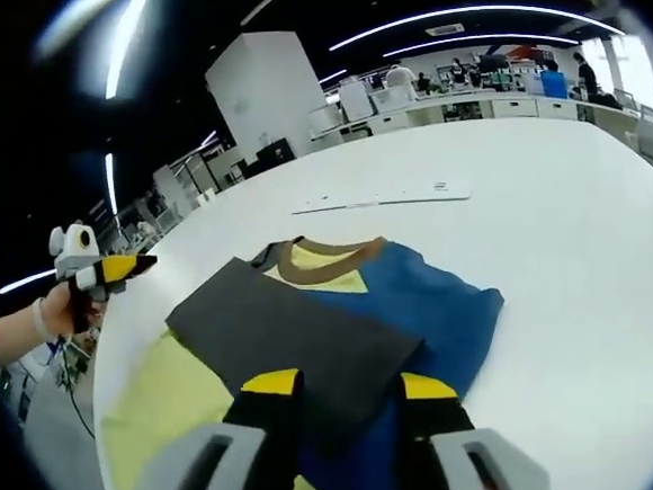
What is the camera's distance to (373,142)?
0.755 meters

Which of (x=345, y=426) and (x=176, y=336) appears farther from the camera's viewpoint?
(x=176, y=336)

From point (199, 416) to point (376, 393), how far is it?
0.147 meters

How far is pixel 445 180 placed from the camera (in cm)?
29.8

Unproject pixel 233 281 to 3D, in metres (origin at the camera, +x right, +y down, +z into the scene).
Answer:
(-0.119, 0.044, 0.283)

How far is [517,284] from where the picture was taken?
0.124 metres

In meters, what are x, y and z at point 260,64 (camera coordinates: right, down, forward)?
(-0.894, -2.330, 2.328)

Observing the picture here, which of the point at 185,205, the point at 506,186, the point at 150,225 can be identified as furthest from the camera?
the point at 185,205

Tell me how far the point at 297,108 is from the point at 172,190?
4016mm

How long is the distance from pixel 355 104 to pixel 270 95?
1.185 meters

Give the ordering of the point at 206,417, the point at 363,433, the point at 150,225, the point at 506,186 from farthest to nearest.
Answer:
the point at 150,225 → the point at 506,186 → the point at 206,417 → the point at 363,433

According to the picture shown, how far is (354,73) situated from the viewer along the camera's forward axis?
15.284 feet

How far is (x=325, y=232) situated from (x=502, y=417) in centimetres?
27.5

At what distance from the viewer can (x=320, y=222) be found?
344 mm

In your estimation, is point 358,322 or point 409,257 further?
point 409,257

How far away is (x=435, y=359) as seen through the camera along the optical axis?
0.109 metres

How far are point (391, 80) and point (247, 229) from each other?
4.224m

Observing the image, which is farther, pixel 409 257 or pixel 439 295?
pixel 409 257

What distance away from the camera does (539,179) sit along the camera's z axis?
0.678ft

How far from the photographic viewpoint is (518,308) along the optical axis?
111 millimetres

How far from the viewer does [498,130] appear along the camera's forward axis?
44.2cm

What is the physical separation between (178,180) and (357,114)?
4.867 metres

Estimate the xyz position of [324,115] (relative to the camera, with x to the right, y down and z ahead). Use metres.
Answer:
(-0.042, -1.411, 2.312)
